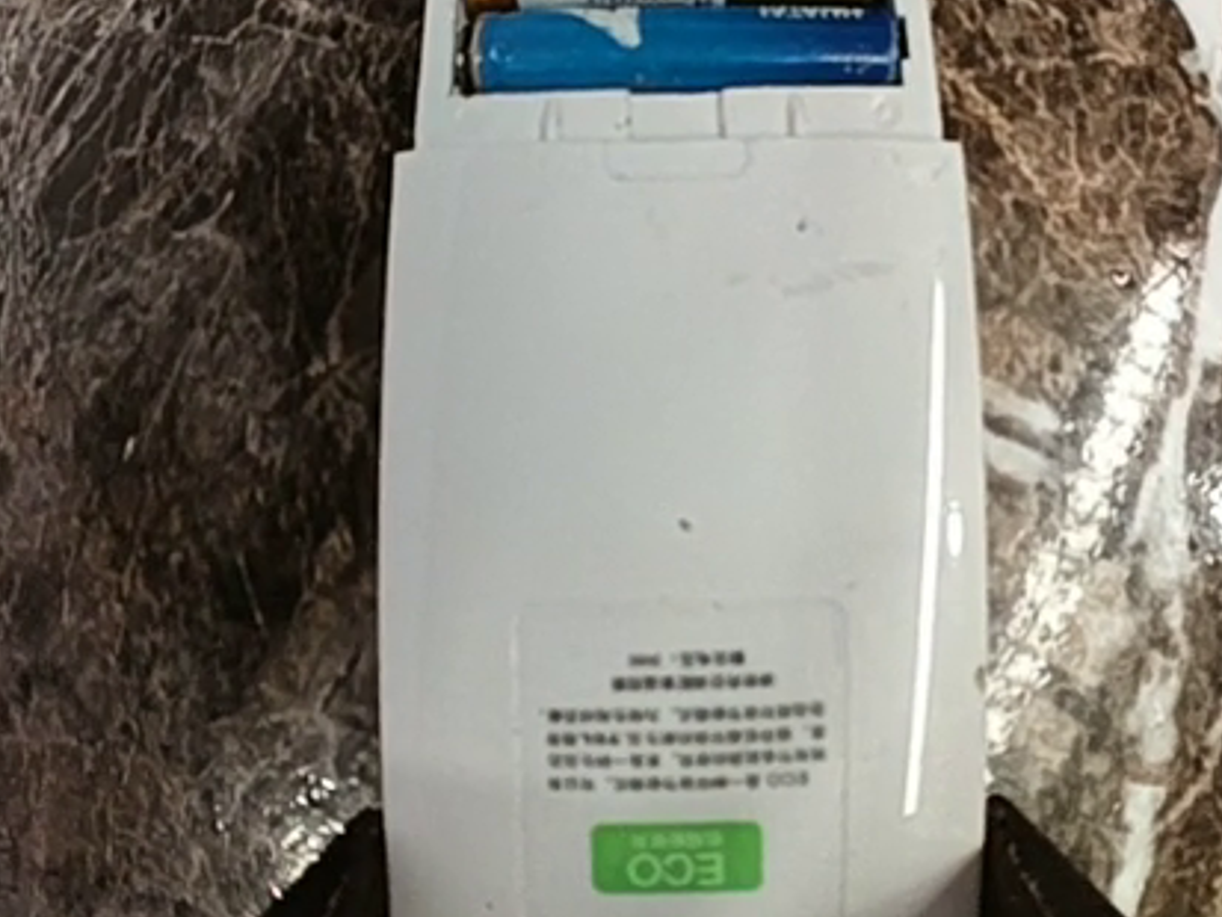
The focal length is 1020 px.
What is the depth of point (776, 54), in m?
0.096
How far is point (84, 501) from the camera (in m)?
0.103
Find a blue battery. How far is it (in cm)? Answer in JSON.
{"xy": [735, 48], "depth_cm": 9.7}
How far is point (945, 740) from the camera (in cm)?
8.2
